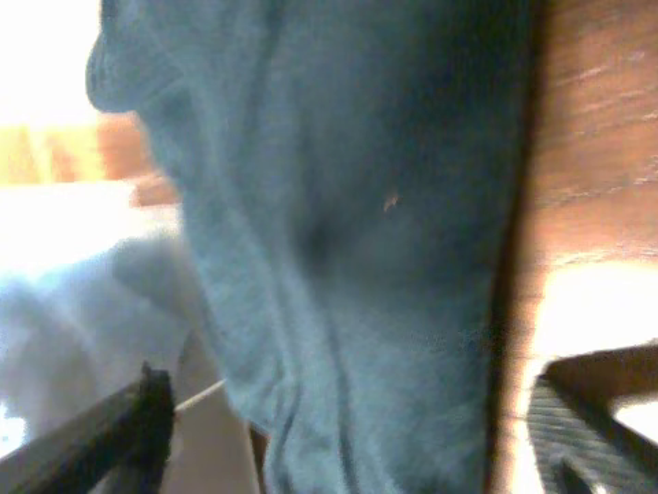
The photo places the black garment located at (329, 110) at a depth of 3.8in.
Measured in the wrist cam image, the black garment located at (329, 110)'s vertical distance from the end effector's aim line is 2.3in up.
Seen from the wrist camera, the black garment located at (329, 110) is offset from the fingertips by 0.2in to the left.
